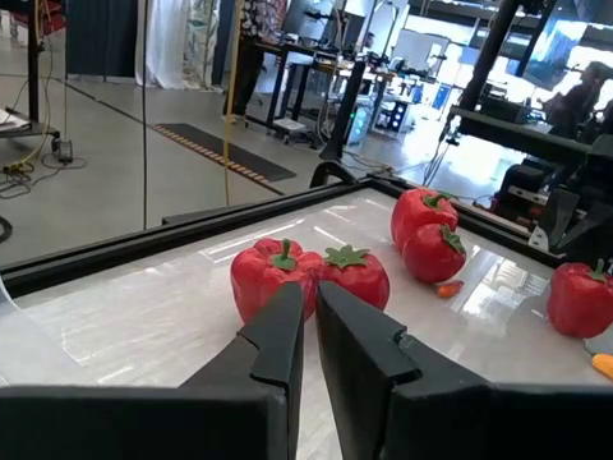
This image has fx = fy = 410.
Judge whether pixel (392, 267) lies more than 49 in away from the camera. Format: JSON

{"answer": false}

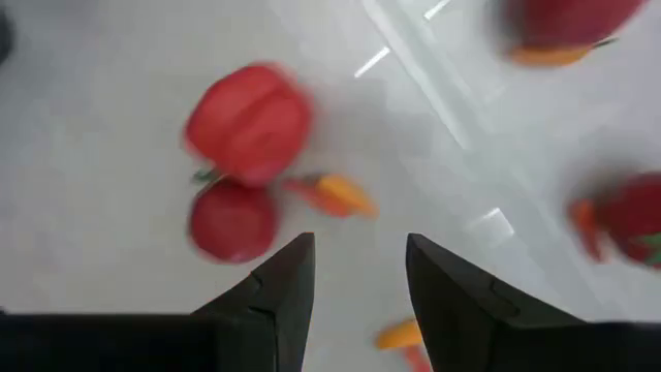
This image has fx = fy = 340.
Judge whether pixel (579, 279) lies more than 15 in away from the camera. Format: JSON

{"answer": false}

